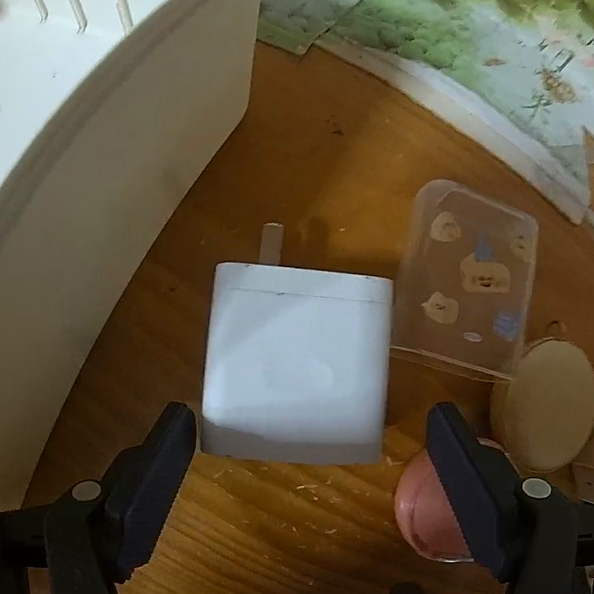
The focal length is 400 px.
Ignore everything else; how wide is the white charger at (297, 367)?
5.1 centimetres
What's the distance to the white charger at (297, 367) from the camera position?
10.9 centimetres
